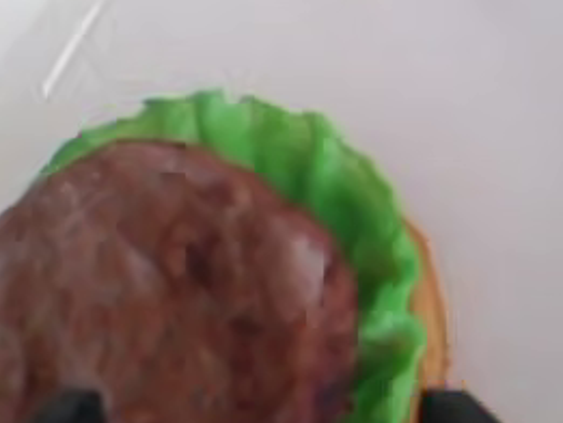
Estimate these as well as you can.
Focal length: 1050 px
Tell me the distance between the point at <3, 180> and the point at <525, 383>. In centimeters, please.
15.2 cm.
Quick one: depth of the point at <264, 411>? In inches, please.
6.3 in.
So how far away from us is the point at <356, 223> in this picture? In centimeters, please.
20.9 cm.
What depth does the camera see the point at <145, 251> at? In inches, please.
6.6 in.
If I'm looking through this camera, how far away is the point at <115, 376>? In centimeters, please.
16.6 cm.
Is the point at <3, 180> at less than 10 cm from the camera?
No.
